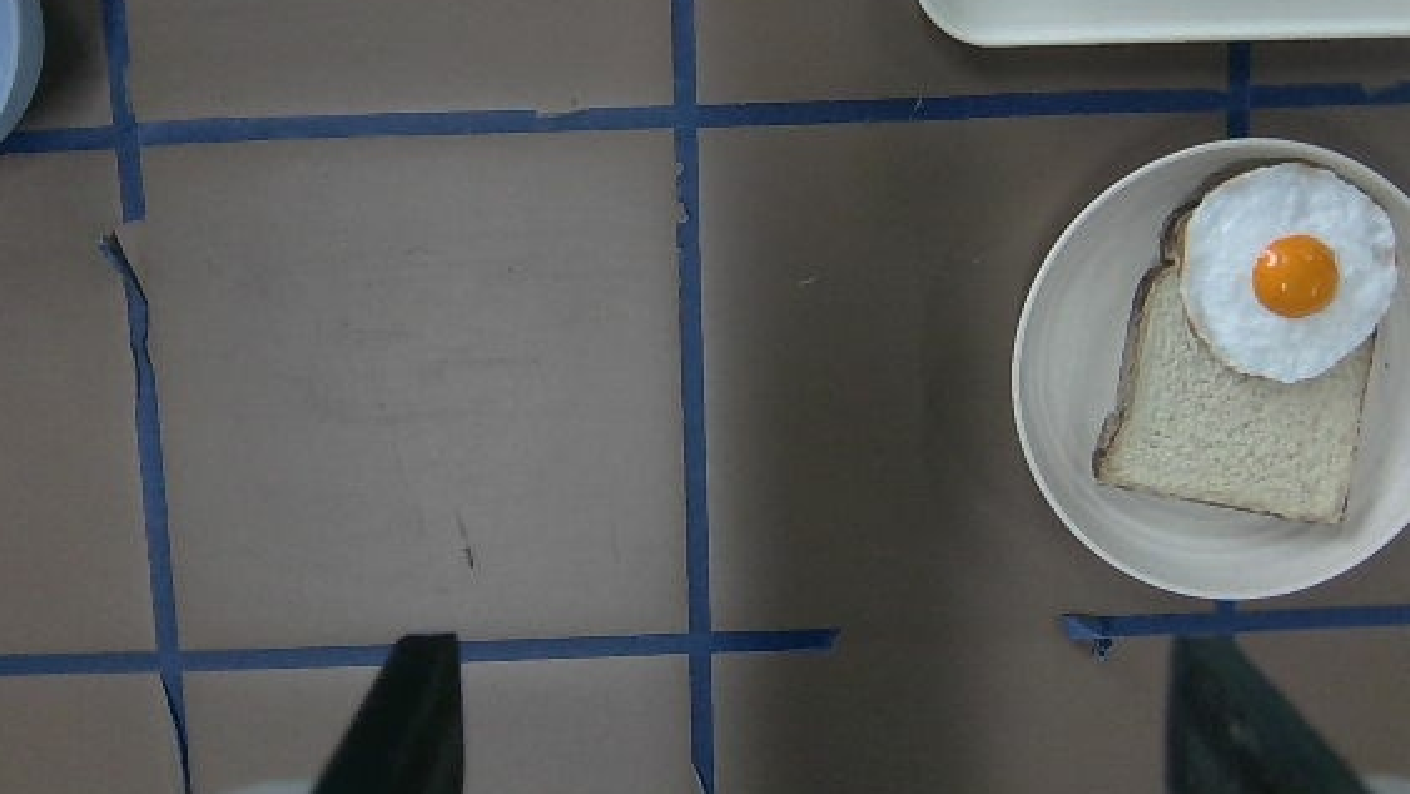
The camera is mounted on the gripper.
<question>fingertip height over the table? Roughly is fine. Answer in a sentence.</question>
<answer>I'd estimate 0.36 meters.</answer>
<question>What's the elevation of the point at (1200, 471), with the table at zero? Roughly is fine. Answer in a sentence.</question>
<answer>It's 0.02 meters up.</answer>
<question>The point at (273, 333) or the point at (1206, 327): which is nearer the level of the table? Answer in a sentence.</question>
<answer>The point at (273, 333) is lower.</answer>
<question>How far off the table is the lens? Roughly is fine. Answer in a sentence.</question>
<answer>The camera is at 0.51 meters.</answer>
